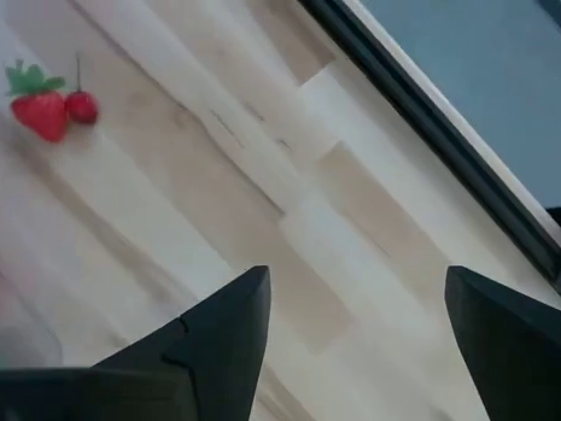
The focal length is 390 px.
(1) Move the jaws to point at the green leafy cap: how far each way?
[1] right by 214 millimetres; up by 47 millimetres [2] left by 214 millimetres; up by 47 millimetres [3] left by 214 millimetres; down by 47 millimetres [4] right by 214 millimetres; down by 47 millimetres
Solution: [2] left by 214 millimetres; up by 47 millimetres
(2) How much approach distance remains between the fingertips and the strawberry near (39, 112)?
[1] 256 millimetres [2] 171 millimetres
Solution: [2] 171 millimetres
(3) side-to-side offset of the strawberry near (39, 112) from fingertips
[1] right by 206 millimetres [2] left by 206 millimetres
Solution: [2] left by 206 millimetres
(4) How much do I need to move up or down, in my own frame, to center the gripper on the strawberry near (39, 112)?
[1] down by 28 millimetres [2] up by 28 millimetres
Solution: [2] up by 28 millimetres
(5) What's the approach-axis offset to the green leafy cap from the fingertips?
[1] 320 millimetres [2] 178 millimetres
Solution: [2] 178 millimetres
